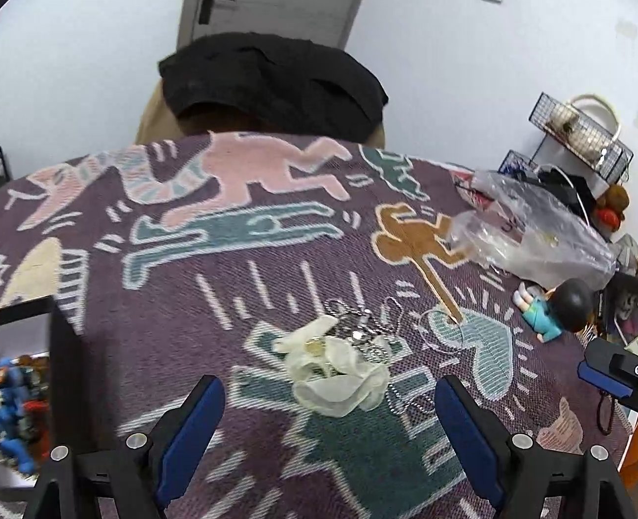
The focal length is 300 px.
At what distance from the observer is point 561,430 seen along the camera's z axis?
0.200 meters

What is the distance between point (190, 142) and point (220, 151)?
43 mm

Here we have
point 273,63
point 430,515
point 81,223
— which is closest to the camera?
point 430,515

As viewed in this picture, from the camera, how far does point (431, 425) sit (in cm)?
19.3

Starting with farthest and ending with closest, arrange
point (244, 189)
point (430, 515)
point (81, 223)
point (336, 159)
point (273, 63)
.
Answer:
point (273, 63), point (336, 159), point (244, 189), point (81, 223), point (430, 515)

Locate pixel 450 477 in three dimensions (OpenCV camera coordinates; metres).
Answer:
(0.095, 0.154, 0.161)

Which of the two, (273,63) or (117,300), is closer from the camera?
(117,300)

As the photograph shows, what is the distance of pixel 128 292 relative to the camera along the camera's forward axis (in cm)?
21.3

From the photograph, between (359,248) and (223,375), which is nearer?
(223,375)

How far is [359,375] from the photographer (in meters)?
0.196

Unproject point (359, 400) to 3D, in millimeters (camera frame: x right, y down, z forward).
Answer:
(27, 93, 185)

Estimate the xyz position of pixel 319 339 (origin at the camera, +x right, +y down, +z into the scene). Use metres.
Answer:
(0.000, 0.056, 0.210)

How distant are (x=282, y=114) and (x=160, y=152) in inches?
11.46

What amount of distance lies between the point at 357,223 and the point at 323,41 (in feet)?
5.027

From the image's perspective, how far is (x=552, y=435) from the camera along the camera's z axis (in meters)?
0.193

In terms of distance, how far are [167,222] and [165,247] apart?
0.124 ft

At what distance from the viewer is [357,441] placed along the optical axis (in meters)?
0.174

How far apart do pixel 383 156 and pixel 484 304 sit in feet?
0.921

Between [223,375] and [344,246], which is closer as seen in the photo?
[223,375]

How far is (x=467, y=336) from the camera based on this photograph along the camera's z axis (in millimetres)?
265

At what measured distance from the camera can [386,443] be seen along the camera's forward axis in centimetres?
17.7

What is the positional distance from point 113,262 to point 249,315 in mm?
139

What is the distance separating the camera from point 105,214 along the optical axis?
0.269m
